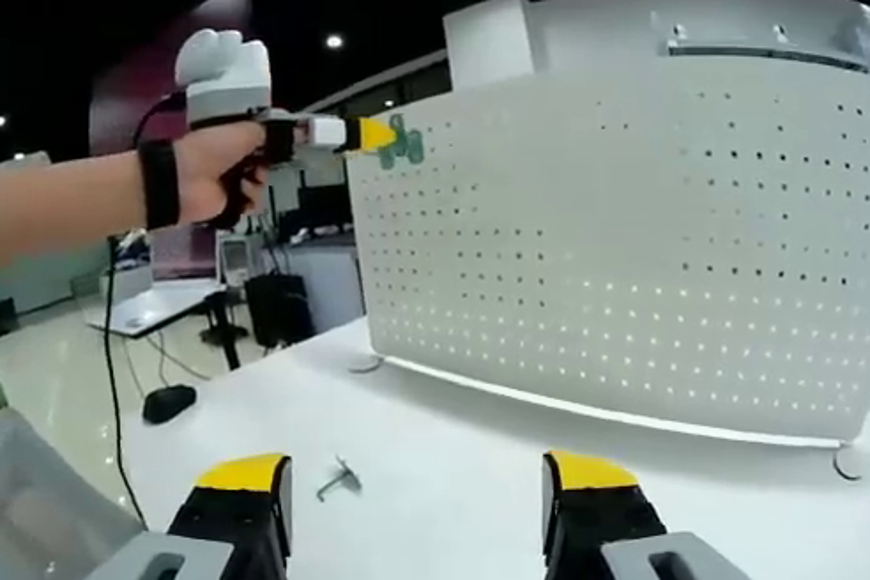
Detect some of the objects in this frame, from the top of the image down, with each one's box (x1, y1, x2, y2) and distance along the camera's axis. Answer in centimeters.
1. black computer monitor: [297, 184, 352, 228]; 306.2 cm
2. white desk: [283, 233, 364, 334]; 254.9 cm
3. black office chair: [246, 274, 315, 348]; 260.9 cm
4. white desk: [85, 279, 225, 338]; 63.9 cm
5. black computer mouse: [143, 385, 196, 424]; 43.3 cm

